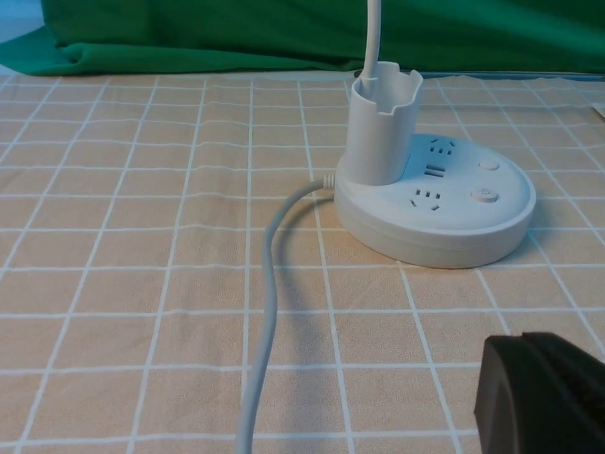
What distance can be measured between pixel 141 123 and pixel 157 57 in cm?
11.7

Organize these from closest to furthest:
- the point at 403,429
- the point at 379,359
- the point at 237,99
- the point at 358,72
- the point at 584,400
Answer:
the point at 584,400
the point at 403,429
the point at 379,359
the point at 237,99
the point at 358,72

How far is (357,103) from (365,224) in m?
0.074

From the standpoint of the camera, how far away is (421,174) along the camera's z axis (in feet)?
1.254

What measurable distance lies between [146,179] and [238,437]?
0.230 metres

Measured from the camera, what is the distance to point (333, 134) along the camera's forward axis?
492 mm

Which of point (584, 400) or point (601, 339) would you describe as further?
point (601, 339)

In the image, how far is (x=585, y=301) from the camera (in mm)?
336

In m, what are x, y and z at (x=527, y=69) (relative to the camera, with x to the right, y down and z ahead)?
(0.245, -0.172, 0.625)

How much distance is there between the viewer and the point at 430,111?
1.767 feet

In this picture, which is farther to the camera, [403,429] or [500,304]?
[500,304]

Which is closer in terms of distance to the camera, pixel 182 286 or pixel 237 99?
pixel 182 286

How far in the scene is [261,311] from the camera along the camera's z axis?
0.318m

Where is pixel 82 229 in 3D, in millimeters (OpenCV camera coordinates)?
(-142, 2, 369)

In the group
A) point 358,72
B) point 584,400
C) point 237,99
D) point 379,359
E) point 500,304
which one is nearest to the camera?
point 584,400

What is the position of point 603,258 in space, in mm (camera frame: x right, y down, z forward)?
(196, 20, 370)

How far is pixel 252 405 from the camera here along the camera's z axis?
10.40 inches

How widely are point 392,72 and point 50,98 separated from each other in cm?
33.5

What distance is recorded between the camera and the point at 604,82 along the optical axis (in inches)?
24.20

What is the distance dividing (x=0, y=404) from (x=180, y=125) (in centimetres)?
29.0

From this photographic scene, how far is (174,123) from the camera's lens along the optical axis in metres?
0.496

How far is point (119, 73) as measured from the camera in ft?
1.890

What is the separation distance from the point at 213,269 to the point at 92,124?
22.1 cm
